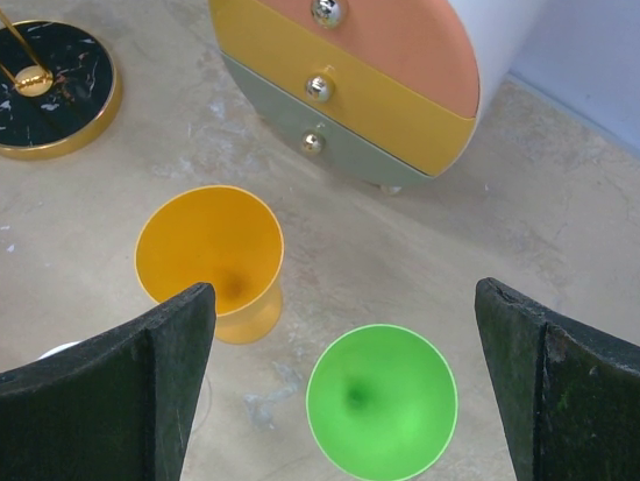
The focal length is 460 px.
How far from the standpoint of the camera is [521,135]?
505 millimetres

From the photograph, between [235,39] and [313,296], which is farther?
[313,296]

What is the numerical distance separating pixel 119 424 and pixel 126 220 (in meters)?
0.389

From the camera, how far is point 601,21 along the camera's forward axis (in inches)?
17.47

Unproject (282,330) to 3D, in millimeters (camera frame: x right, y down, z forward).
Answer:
(-34, 82, 421)

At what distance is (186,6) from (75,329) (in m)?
0.375

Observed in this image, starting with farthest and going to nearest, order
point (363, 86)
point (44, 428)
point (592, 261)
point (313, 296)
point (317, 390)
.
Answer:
point (592, 261) > point (313, 296) > point (363, 86) > point (317, 390) > point (44, 428)

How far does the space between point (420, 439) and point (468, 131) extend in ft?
0.664

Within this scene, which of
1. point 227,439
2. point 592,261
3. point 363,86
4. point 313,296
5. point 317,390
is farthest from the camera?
point 592,261

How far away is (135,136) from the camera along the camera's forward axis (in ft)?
1.559

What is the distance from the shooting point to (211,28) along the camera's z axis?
525mm

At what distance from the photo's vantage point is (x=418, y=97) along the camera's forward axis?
305 millimetres

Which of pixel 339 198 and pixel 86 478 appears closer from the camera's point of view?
pixel 86 478

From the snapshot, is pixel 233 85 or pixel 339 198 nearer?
pixel 339 198

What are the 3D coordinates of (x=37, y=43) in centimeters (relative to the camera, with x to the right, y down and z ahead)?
(-29.0, -20.2, 47.8)

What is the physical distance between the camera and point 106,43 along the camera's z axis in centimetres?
50.9

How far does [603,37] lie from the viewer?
455 millimetres

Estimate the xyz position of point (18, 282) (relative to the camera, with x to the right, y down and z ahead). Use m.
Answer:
(-0.271, 0.038, 0.421)

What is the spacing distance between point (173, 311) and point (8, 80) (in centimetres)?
47.2

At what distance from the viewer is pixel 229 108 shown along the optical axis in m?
0.492

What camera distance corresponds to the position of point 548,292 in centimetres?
44.6

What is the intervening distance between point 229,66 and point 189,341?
33.9 cm

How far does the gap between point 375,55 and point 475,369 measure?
291mm
